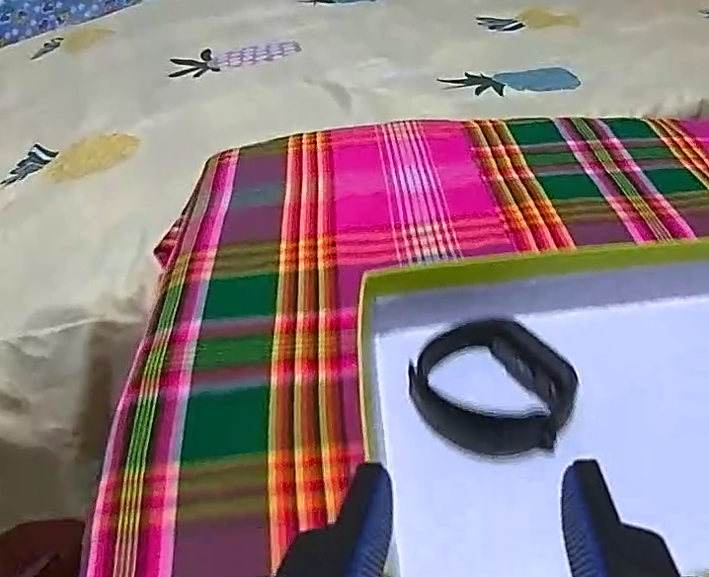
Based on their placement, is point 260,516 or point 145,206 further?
point 145,206

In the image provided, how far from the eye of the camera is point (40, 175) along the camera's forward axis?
0.62 meters

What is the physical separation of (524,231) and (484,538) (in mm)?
185

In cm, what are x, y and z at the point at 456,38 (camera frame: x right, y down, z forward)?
(14.0, -37.6, 84.7)

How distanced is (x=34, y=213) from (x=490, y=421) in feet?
1.68

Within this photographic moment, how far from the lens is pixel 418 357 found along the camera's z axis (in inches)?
9.30

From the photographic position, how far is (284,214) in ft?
1.17

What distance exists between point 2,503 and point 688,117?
2.761 ft

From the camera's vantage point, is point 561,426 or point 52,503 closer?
point 561,426

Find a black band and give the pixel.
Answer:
[492,399]

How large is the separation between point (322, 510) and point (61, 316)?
0.32 m

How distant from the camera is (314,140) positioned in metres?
0.42

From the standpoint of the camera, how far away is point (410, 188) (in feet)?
1.20

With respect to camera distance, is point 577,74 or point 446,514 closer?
point 446,514

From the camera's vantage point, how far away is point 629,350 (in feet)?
0.79

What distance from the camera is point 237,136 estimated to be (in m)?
0.63

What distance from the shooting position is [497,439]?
0.690 ft

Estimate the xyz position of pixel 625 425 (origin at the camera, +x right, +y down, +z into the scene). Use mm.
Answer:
(103, 53, 213)
